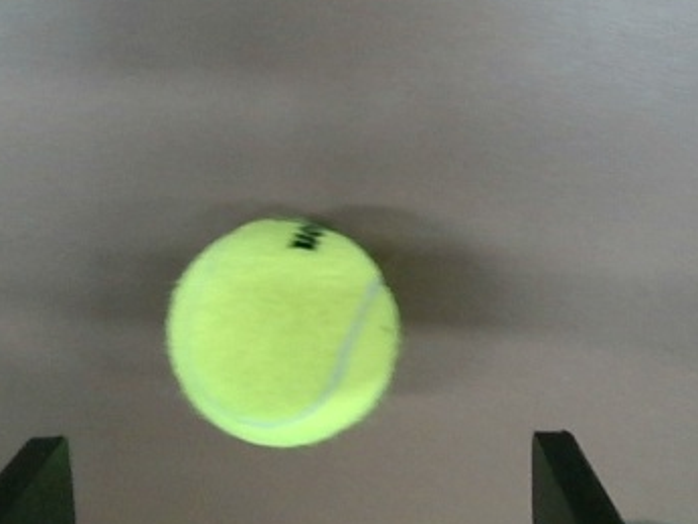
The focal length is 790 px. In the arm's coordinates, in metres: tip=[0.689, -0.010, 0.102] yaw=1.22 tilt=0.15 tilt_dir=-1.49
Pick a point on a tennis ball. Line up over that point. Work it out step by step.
Tennis ball: pixel (284, 316)
Spot straight below the gripper: (341, 345)
Offset right in the image: about -0.016 m
Offset up in the image: about 0.009 m
Image right, in the arm's axes = (cos(yaw), sin(yaw)) = (cos(1.22), sin(1.22)) = (0.344, 0.939)
Image up, in the arm's axes = (-sin(yaw), cos(yaw)) = (-0.939, 0.344)
Move = offset right * image right + offset up * image up = -0.016 * (0.344, 0.939) + 0.009 * (-0.939, 0.344) = (-0.014, -0.012) m
Goal = tip + move = (0.689, -0.010) + (-0.014, -0.012) = (0.675, -0.022) m
Length of the move = sqrt((-0.014)^2 + (-0.012)^2) = 0.018 m
Lined up to begin with (within 0.02 m)? 0.018 < 0.02, so yes
